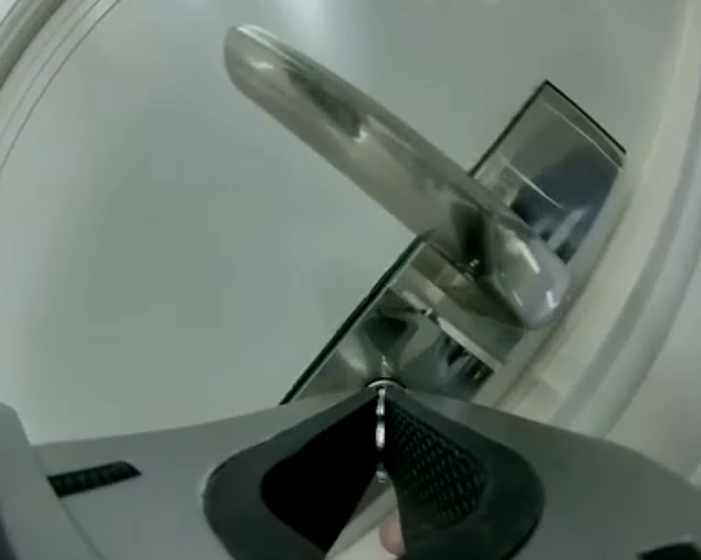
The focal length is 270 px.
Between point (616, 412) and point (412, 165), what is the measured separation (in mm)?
131

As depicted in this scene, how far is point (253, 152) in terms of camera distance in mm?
139

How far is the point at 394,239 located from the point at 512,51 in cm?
14.5

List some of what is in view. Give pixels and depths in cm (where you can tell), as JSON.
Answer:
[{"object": "door handle", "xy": [362, 140], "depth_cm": 6.3}, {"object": "lock plate", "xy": [570, 167], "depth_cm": 10.8}, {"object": "key", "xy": [380, 418]}]

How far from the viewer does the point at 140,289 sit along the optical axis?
14.8 centimetres

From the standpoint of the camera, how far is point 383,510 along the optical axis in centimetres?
11.8

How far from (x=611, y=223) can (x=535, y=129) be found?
67 mm

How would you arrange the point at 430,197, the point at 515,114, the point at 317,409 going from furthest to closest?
the point at 515,114 > the point at 317,409 > the point at 430,197

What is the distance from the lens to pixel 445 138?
4.91 inches

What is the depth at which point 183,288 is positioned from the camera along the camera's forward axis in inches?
5.66

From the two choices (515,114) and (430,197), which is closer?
(430,197)

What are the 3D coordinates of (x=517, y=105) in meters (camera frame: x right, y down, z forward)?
(0.093, -0.098, 0.118)

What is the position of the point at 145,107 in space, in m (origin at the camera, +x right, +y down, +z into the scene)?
(-0.151, -0.119, 0.152)

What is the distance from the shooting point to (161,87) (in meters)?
0.15

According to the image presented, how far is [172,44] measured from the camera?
0.498 feet

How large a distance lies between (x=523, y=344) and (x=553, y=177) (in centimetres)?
8.6

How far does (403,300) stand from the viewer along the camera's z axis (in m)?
0.12

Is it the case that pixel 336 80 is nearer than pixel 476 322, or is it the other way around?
pixel 336 80
